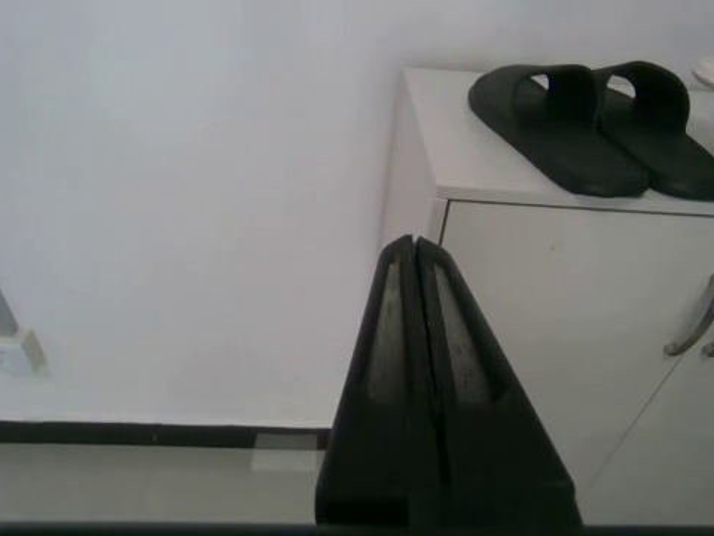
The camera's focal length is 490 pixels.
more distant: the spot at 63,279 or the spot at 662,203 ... the spot at 63,279
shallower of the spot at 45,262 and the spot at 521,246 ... the spot at 521,246
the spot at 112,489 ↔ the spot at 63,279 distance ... 45.5 cm
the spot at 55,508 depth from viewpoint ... 90.6 cm
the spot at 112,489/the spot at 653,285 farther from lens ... the spot at 112,489
